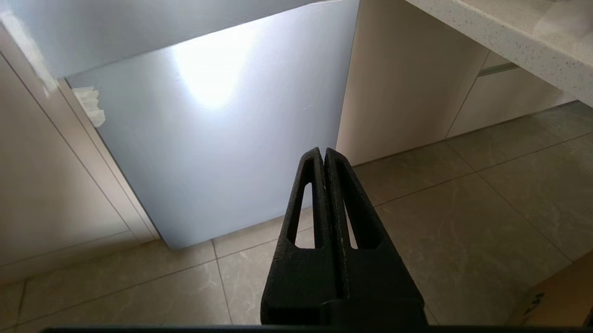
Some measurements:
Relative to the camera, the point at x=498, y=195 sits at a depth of 134.5cm.
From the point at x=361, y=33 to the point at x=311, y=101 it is 22.9cm.
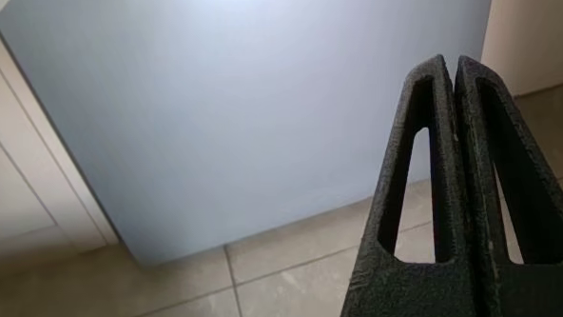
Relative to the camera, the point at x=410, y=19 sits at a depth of 85.7cm.
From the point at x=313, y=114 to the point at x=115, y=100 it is 28.2cm.
